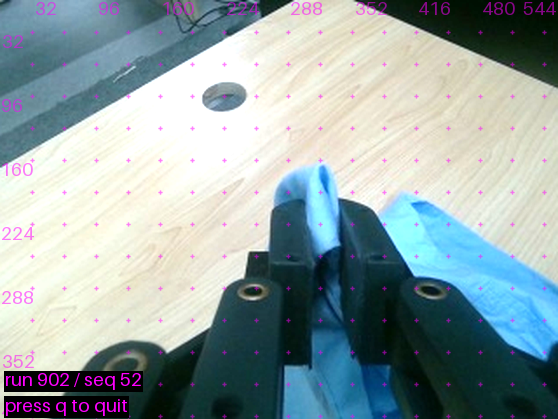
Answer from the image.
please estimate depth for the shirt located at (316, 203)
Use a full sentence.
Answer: From the look of it, the shirt located at (316, 203) is 10.9 cm from the camera.
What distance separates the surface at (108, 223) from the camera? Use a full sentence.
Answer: The estimated depth of the surface at (108, 223) from the camera is 32.7 cm.
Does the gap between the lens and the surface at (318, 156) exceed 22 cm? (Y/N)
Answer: Y.
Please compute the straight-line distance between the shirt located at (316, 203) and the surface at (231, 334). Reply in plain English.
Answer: Straight-line distance, the shirt located at (316, 203) to the surface at (231, 334): 5.6 cm.
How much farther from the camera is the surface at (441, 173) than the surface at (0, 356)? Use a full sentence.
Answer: Along the optical axis, the surface at (441, 173) is offset behind the surface at (0, 356) by 7.4 cm.
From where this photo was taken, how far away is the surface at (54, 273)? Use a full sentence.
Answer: The estimated depth of the surface at (54, 273) from the camera is 30.3 cm.
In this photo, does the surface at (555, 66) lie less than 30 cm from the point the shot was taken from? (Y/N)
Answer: N.
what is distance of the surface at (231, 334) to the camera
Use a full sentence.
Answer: From where the picture was taken, the surface at (231, 334) is about 6.0 cm away.
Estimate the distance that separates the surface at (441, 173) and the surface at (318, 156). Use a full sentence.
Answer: From the surface at (441, 173) to the surface at (318, 156) it is 11.3 cm.
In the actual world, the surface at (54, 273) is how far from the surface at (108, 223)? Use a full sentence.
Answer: The distance separating the surface at (54, 273) and the surface at (108, 223) is roughly 5.6 cm.
